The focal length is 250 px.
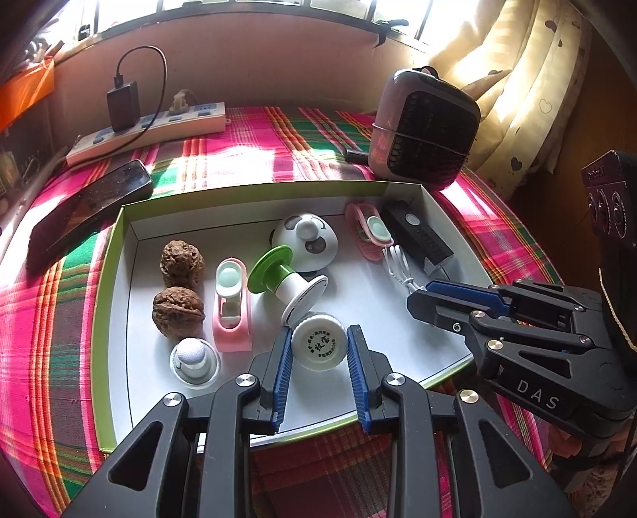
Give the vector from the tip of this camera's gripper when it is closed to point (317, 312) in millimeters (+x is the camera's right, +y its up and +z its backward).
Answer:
(0, 10, -13)

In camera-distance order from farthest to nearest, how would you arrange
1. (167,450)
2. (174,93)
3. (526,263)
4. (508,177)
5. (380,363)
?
(508,177) > (174,93) > (526,263) > (380,363) > (167,450)

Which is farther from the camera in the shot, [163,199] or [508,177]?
[508,177]

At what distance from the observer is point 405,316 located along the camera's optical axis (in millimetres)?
155

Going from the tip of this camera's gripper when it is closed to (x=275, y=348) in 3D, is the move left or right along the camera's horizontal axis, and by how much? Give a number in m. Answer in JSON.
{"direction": "left", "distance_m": 0.018}

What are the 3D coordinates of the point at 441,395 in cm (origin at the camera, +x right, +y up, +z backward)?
(4.3, -4.4, -7.1)

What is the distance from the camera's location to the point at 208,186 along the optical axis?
7.76 inches

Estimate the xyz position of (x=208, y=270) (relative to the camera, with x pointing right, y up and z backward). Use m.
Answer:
(-0.071, 0.000, -0.147)

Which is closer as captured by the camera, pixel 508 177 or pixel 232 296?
pixel 232 296

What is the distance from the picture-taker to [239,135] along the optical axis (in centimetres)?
27.4

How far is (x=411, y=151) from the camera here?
0.711 feet

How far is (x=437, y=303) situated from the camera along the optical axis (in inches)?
4.99

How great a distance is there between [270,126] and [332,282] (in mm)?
272

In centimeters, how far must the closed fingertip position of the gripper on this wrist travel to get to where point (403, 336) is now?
5.7

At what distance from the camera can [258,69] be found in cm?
33.3

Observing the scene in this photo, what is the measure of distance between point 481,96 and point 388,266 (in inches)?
22.27

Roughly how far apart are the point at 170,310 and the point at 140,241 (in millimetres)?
85

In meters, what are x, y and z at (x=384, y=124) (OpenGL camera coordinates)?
(0.066, 0.145, -0.207)

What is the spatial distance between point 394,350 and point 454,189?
27.4 centimetres

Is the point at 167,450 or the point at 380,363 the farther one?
the point at 380,363

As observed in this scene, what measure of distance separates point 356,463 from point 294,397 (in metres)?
0.050

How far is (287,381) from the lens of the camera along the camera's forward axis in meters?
0.093

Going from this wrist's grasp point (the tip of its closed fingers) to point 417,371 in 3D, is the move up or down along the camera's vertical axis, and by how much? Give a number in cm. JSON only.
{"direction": "down", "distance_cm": 2.7}

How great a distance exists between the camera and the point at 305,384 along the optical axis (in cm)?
11.9

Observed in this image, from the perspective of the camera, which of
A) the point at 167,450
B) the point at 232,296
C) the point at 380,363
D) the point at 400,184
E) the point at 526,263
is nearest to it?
the point at 167,450

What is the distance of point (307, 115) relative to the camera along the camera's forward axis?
0.362 meters

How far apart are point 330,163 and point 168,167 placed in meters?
0.178
